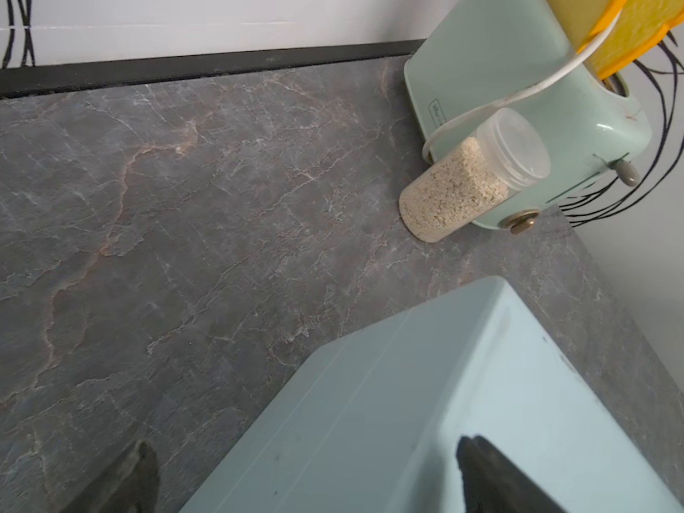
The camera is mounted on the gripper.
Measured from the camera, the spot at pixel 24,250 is 20 cm away.
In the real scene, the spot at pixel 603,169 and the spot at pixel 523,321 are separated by 28 cm, point to point.
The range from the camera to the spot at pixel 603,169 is 36 cm.
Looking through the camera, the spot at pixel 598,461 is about 14 cm away.
